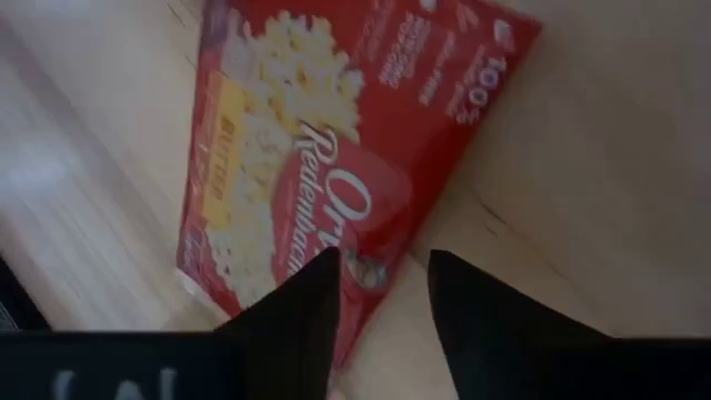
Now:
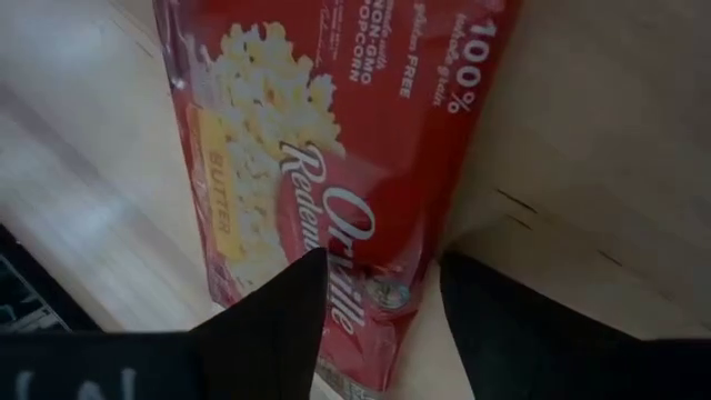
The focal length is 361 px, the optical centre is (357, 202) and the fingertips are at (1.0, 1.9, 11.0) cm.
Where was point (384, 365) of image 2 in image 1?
[345, 339]
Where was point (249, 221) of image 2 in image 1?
[244, 190]
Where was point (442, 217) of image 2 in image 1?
[429, 212]
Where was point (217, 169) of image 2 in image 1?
[225, 136]
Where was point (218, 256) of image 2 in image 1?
[199, 220]
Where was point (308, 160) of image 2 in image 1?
[322, 141]
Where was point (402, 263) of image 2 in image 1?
[386, 248]
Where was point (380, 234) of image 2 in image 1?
[373, 218]
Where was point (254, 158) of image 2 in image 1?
[269, 131]
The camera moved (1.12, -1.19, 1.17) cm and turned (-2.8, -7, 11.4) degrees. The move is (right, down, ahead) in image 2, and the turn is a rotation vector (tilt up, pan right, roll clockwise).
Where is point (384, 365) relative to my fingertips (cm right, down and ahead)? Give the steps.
Match in image 1: (345, 339)
Lens distortion: small
Corrected for the turn = (345, 339) rotated by (2.8, 7, -11.4) degrees = (414, 316)
Disparity in y = 316 − 365 = -49 px
Pixels from centre = 316 − 202 = 114 px
Depth = (focal length × move down − pixels from centre × move ahead) / disparity = (361 × (-1.19) − 114 × 1.17) / (-49) = (-429.59 − 133.38) / (-49) = -562.97 / (-49) = 11.5 cm
Right of the camera = (x − centre x) × depth / focal length = (384 − 357) × 11.5 / 361 = 0.9 cm
Down from the camera = (y − centre y) × depth / focal length = (365 − 202) × 11.5 / 361 = 5.2 cm
From the fingertips = (right, down, depth) − fingertips = (0.9, 5.2, 11.5) − (1.0, 1.9, 11.0) = (-0.1, 3.3, 0.5) cm
Would the fingertips close on that exact spot? no
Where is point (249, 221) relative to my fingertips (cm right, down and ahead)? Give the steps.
Match in image 1: (244, 190)
Lens distortion: small
Corrected for the turn = (244, 190) rotated by (2.8, 7, -11.4) degrees = (289, 191)
Disparity in x = 289 − 249 = 40 px
Pixels from centre = 289 − 357 = -68 px
Depth = (focal length × move right − pixels from centre × move ahead) / disparity = (361 × 1.12 − (-68) × 1.17) / 40 = (404.32 − (-79.56)) / 40 = 483.88 / 40 = 12.1 cm
Right of the camera = (x − centre x) × depth / focal length = (249 − 357) × 12.1 / 361 = -3.6 cm
Down from the camera = (y − centre y) × depth / focal length = (221 − 202) × 12.1 / 361 = 0.6 cm
From the fingertips = (right, down, depth) − fingertips = (-3.6, 0.6, 12.1) − (1.0, 1.9, 11.0) = (-4.6, -1.3, 1.1) cm
Would the fingertips close on that exact spot? maybe
